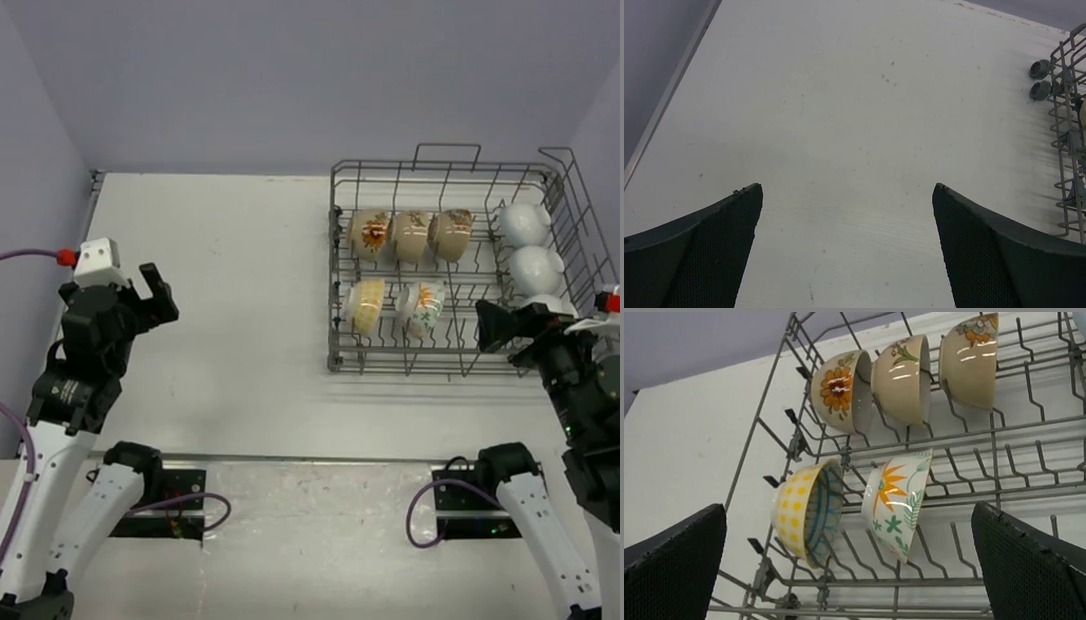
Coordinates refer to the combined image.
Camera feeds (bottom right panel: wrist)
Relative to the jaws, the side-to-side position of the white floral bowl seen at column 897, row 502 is 41 millimeters right.
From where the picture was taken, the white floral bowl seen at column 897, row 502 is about 371 millimeters away.
